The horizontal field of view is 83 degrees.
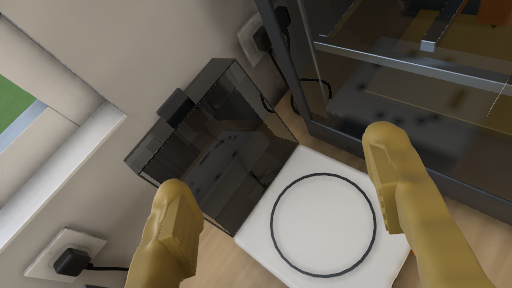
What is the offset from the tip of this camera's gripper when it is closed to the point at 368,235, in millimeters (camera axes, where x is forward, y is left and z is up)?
(291, -157, -119)

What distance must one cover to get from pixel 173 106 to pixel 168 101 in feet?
0.034

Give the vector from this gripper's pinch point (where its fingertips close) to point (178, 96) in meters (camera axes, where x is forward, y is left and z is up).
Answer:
(0.281, 0.122, 0.085)

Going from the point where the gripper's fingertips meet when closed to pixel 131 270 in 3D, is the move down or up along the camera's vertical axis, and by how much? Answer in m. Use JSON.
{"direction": "down", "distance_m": 0.025}

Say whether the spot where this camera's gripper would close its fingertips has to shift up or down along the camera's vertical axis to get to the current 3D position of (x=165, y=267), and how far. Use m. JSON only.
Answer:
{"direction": "down", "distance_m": 0.026}

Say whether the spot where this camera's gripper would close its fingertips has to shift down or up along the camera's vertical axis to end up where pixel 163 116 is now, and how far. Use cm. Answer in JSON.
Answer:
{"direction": "up", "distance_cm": 5.6}

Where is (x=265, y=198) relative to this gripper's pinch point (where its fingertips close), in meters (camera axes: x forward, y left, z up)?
(0.383, -0.008, -0.081)

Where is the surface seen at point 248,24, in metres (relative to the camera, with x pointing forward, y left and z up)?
(0.539, 0.014, 0.224)

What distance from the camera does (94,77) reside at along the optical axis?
0.390m

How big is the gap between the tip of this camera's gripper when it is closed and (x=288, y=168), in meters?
0.401

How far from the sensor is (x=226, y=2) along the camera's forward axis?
1.625 ft

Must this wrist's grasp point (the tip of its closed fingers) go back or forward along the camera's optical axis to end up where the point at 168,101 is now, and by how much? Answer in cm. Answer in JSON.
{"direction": "forward", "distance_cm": 27.4}

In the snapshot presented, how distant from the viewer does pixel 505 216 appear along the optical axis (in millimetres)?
394

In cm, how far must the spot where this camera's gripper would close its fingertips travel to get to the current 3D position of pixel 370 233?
35.2

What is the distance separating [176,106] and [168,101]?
0.014 meters

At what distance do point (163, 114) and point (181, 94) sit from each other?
1.54 inches

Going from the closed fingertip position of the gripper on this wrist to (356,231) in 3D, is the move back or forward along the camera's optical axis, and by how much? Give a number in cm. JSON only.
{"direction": "forward", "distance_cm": 30.0}

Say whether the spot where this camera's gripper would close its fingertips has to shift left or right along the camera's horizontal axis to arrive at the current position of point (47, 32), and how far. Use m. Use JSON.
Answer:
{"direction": "left", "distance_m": 0.252}

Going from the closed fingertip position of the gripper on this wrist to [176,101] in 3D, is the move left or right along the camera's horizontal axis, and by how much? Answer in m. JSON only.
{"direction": "left", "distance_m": 0.124}

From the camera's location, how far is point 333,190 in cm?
47.9
